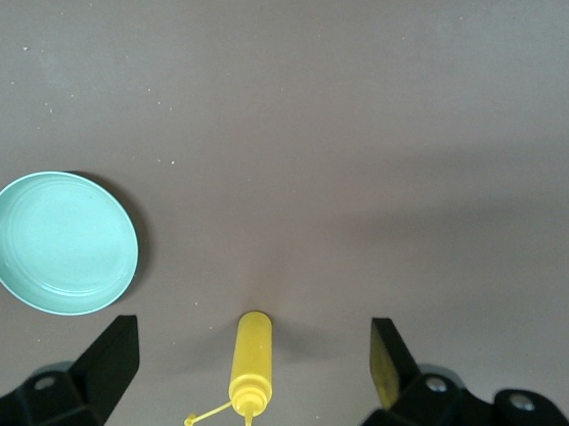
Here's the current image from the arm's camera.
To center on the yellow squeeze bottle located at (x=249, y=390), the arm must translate left.
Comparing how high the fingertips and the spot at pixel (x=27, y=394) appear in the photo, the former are higher.
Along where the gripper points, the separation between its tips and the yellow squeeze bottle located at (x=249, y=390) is 22.4 cm.
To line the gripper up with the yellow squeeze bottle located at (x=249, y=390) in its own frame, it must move 18.3 cm down.
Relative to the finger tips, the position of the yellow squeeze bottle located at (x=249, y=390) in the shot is lower.
